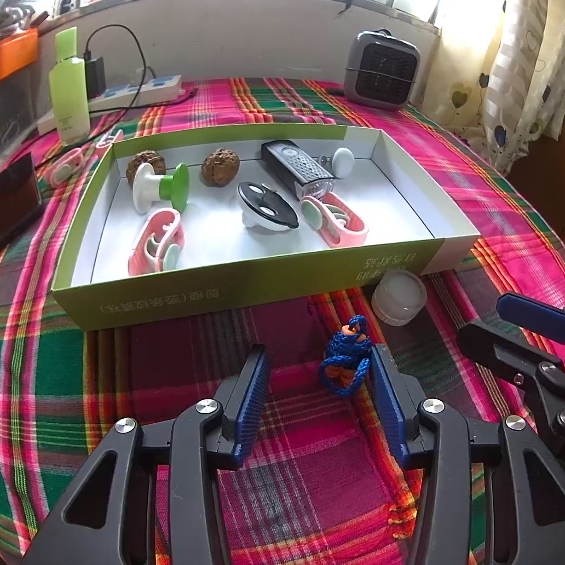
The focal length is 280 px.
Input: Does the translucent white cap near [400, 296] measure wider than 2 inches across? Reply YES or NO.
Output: NO
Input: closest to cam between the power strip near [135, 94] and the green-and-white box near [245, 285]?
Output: green-and-white box
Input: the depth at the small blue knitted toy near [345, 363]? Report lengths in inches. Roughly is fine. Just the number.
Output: 4
